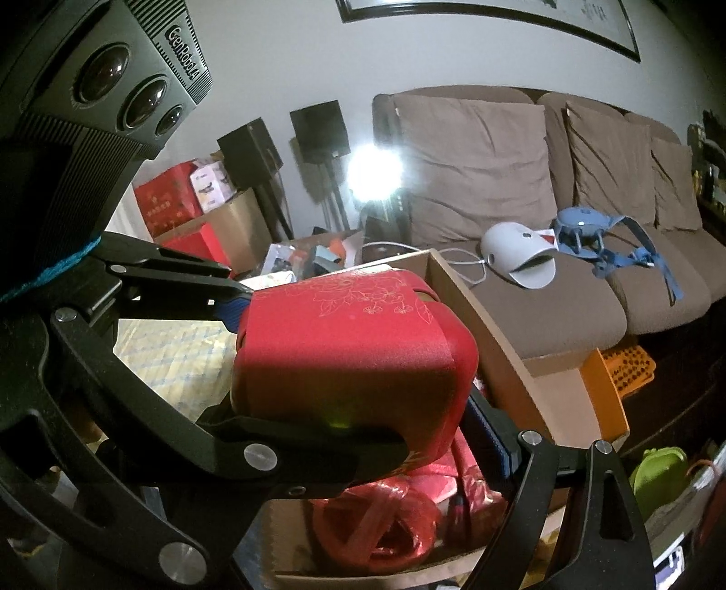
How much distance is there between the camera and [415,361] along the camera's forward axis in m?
0.071

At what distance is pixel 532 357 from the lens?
0.510 metres

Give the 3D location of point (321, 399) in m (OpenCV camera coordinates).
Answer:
(-0.009, 0.026, 0.069)

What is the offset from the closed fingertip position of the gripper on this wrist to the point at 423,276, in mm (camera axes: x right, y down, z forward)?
(104, -74, 296)

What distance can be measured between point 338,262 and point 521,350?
0.555 meters

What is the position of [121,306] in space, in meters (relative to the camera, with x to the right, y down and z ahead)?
(-0.090, 0.002, 0.080)

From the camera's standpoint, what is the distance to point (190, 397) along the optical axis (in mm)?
311

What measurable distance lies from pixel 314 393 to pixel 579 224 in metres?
0.908

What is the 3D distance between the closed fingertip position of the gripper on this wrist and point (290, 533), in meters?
0.168

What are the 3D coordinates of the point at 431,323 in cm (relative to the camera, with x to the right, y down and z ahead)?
(2.1, 0.7, 7.7)

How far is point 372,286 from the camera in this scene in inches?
3.70

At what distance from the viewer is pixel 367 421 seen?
0.239 feet

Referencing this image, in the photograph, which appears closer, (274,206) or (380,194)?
(380,194)

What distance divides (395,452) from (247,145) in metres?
0.972

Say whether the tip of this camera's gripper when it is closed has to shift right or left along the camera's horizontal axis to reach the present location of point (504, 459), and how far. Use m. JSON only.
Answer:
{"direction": "right", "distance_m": 0.042}

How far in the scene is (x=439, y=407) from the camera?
0.074m

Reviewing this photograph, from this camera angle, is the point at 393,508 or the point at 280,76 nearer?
the point at 393,508

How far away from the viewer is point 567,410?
1.592ft

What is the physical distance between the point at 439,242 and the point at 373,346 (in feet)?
2.650

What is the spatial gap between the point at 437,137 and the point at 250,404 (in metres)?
0.915

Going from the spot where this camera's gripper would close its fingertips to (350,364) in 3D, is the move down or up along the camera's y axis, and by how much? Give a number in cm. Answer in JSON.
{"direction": "up", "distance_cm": 2.0}

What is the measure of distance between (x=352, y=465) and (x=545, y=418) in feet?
0.628

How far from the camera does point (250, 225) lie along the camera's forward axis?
37.22 inches

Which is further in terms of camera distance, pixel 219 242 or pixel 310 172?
pixel 310 172

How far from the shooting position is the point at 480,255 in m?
0.724

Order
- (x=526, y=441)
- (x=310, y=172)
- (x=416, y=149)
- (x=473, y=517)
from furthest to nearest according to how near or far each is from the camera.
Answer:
(x=310, y=172)
(x=416, y=149)
(x=473, y=517)
(x=526, y=441)

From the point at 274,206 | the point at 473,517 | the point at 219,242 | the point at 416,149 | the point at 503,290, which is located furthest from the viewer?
the point at 274,206
